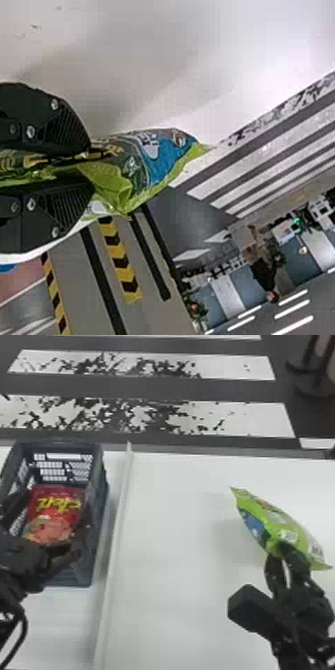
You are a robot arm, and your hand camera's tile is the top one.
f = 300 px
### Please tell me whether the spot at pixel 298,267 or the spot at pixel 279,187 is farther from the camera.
the spot at pixel 298,267

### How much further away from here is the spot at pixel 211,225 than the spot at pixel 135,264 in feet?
9.3 feet

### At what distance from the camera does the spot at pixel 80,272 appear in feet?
8.0 feet

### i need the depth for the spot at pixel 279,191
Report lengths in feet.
17.7 feet

